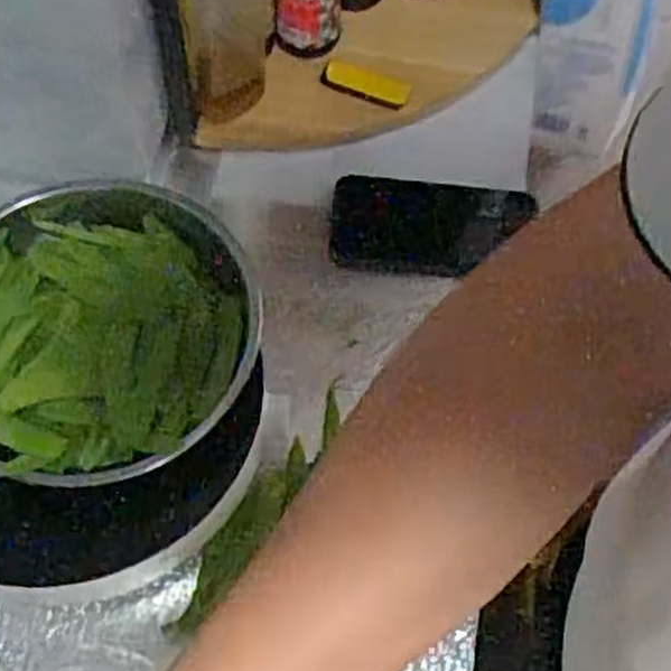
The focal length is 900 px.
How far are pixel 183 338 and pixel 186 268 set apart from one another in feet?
0.192

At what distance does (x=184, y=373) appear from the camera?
0.558 metres

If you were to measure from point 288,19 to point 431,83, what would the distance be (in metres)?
0.138

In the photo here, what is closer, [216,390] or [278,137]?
[216,390]

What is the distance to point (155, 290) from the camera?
58.5cm

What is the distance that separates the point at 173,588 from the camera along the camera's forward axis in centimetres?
56.6

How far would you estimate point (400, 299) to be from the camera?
27.00 inches

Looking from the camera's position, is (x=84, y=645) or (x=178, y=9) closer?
(x=84, y=645)

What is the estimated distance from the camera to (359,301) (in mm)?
677

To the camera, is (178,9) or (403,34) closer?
(178,9)

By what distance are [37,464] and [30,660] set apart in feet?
0.444

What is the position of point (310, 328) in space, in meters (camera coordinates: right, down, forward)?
(-0.019, -0.004, 0.662)

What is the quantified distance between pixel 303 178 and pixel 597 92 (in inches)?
11.74

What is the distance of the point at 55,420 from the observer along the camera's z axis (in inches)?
20.52

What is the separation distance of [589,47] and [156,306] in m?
0.485

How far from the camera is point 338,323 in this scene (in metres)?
0.669

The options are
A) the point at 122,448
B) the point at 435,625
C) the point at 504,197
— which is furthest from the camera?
the point at 504,197

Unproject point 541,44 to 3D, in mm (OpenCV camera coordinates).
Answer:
(182, -256, 812)

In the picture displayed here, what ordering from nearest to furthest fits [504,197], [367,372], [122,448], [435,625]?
[435,625]
[122,448]
[367,372]
[504,197]

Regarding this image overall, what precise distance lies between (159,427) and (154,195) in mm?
165

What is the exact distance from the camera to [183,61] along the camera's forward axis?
0.704 meters

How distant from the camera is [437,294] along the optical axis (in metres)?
0.696

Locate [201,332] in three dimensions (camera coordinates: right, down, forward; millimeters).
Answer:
(-87, -1, 577)
